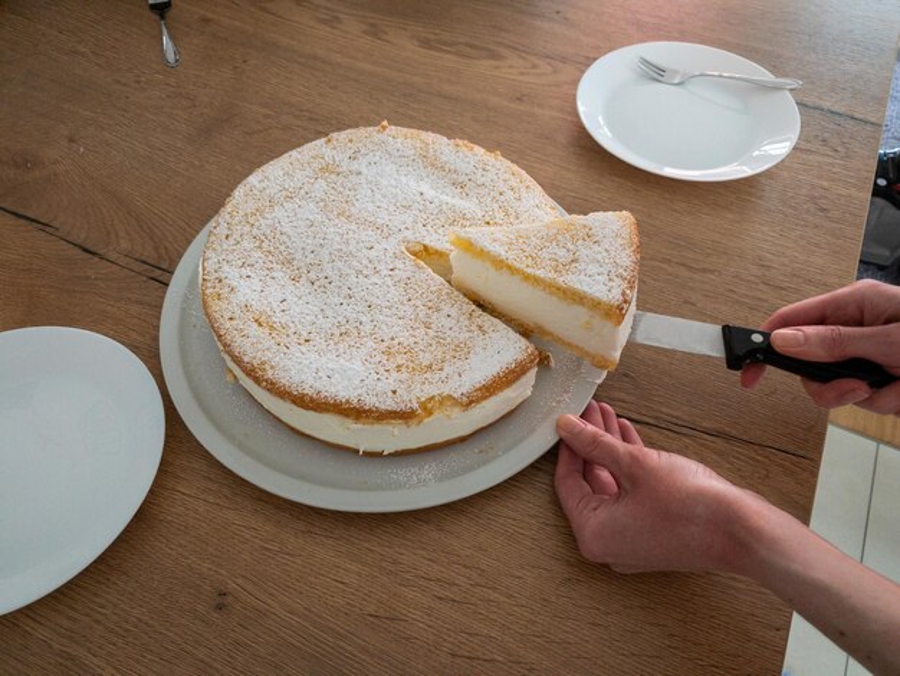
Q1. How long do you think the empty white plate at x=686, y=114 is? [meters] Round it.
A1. The estimate for the length of the empty white plate at x=686, y=114 is 0.20 meters.

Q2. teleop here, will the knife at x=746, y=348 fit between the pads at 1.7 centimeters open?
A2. no

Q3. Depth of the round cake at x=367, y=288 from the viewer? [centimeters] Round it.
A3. The round cake at x=367, y=288 lies at roughly 72 centimeters from the camera.

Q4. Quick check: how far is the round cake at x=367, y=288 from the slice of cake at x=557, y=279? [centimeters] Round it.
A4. Measured in 3D, the distance from the round cake at x=367, y=288 to the slice of cake at x=557, y=279 is 13 centimeters.

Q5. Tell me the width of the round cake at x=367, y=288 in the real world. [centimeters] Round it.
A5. For the round cake at x=367, y=288, the width is 25 centimeters.

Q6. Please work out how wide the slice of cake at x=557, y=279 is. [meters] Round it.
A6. The slice of cake at x=557, y=279 has a width of 0.08 meters.

